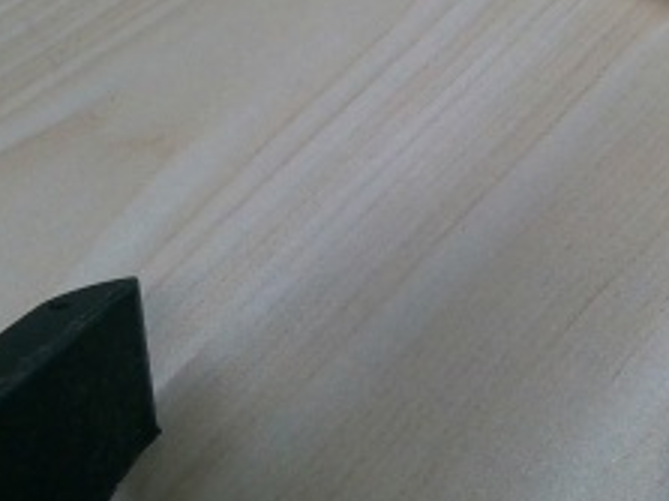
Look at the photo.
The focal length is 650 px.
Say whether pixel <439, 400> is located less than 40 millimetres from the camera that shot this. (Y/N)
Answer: N
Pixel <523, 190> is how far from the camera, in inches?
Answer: ~4.4 inches
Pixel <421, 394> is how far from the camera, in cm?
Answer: ~9.8 centimetres
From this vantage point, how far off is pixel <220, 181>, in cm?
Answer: ~11.9 centimetres
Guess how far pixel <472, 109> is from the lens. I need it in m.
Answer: ~0.122 metres
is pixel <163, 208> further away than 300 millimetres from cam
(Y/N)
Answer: N
